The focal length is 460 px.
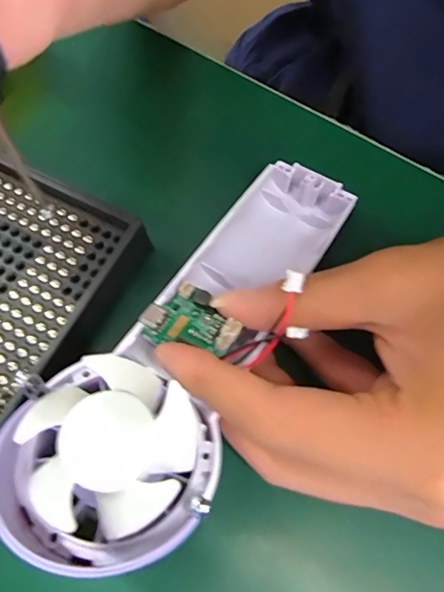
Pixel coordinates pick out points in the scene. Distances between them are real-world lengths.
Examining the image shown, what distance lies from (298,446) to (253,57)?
1.152 feet

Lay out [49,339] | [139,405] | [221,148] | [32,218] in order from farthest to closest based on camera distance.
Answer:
[221,148], [32,218], [49,339], [139,405]

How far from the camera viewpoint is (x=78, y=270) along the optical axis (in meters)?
0.19

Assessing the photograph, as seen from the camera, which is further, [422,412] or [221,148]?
[221,148]

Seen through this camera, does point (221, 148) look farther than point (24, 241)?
Yes

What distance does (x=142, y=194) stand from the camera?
0.23 metres

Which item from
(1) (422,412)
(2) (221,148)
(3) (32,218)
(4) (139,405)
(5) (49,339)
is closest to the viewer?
(1) (422,412)

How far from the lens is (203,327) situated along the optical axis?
16.9cm

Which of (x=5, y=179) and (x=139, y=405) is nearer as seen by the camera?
(x=139, y=405)

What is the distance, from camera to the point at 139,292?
205 millimetres

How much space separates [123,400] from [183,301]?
0.161 feet

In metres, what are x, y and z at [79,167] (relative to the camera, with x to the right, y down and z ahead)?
(-0.067, -0.061, 0.215)

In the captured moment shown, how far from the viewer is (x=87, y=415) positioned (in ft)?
0.43

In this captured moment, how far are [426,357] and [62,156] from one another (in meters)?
0.17

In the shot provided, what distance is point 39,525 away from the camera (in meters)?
0.14

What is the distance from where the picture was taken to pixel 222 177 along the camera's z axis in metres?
0.24

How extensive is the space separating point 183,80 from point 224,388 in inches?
6.84

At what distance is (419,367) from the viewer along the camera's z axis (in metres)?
0.12

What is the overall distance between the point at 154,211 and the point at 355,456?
0.504 ft

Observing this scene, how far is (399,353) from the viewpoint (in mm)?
129

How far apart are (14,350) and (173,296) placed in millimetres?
65

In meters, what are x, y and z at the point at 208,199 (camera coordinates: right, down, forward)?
(-0.007, -0.050, 0.236)

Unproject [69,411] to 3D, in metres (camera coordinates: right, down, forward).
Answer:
(-0.044, 0.033, 0.133)
